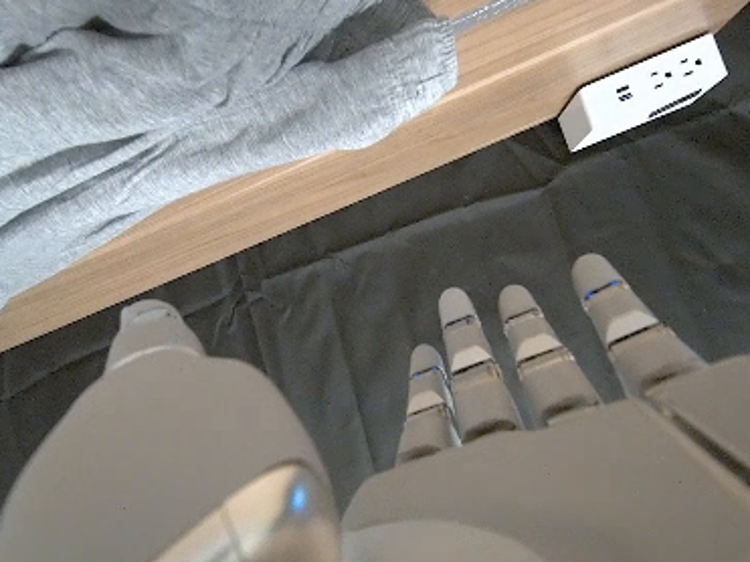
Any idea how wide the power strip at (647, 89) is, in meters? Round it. 0.06 m.
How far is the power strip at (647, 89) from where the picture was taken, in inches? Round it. 19 in.
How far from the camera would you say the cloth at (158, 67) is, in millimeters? 177 mm.
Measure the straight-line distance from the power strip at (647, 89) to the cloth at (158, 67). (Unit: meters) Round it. 0.50 m.
